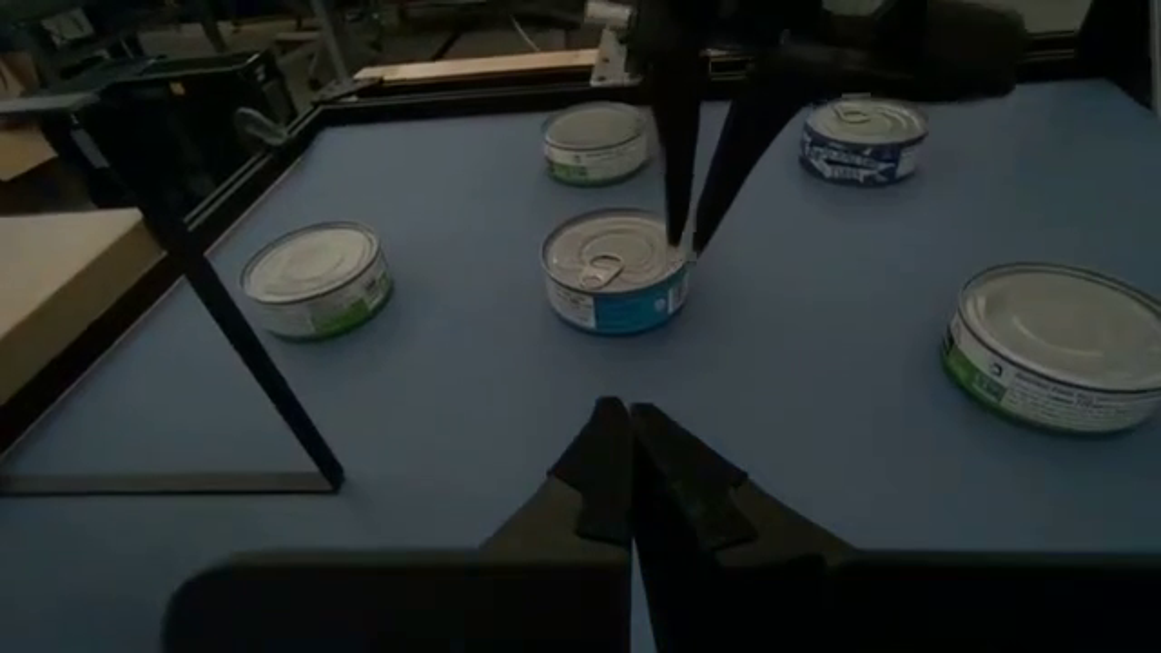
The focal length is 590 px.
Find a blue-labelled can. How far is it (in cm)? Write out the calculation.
Position in the image: (614, 269)
Edges: (546, 284), (687, 260)
Span in pixels = sqrt((687 - 546)^2 + (284 - 260)^2) = 143 px
Real span ≈ 7.8 cm
Distance from the camera = focal length * real span / span in pixels = 590 * 7.8 / 143 = 32.2 cm
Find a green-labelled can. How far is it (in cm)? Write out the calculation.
Position in the image: (316, 278)
Edges: (254, 305), (384, 259)
Span in pixels = sqrt((384 - 254)^2 + (305 - 259)^2) = 138 px
Real span ≈ 7.7 cm
Distance from the camera = focal length * real span / span in pixels = 590 * 7.7 / 138 = 32.9 cm
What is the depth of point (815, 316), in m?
0.32
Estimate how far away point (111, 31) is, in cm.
316.1
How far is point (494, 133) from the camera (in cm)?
55.2
